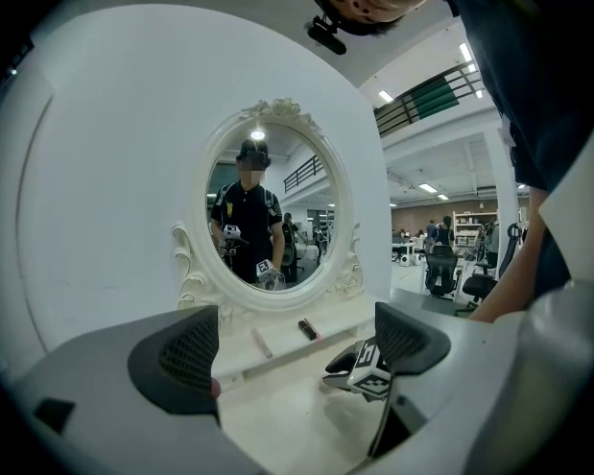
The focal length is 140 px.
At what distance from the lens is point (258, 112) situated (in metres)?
0.37

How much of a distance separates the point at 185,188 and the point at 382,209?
90.0cm

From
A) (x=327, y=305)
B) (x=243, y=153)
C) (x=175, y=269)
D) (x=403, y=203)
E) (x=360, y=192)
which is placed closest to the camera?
(x=175, y=269)

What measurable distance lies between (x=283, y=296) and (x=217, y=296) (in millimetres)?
198

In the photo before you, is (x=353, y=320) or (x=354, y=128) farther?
(x=354, y=128)

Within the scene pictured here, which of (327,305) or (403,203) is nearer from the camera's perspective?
(327,305)

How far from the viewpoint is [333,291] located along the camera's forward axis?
524mm

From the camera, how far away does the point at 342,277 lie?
1.781ft

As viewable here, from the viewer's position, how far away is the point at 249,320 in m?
0.39

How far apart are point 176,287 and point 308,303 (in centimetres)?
39.7

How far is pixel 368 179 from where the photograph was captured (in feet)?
2.28

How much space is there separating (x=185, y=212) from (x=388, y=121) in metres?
3.33

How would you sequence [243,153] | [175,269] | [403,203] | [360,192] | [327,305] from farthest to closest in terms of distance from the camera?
[403,203] → [360,192] → [327,305] → [243,153] → [175,269]

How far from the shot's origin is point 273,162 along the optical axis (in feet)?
1.54

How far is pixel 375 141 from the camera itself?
777 mm

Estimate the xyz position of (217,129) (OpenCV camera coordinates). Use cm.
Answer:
(-24.4, -33.1, 34.7)

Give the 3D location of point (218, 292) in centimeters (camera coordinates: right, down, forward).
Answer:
(-20.9, 14.6, 34.6)

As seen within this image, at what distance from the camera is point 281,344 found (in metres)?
0.34

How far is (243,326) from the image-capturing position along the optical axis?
37.7cm

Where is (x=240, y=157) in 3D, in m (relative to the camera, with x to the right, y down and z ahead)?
(-0.179, -0.251, 0.406)

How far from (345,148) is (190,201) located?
679mm

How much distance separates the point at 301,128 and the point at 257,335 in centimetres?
70.8
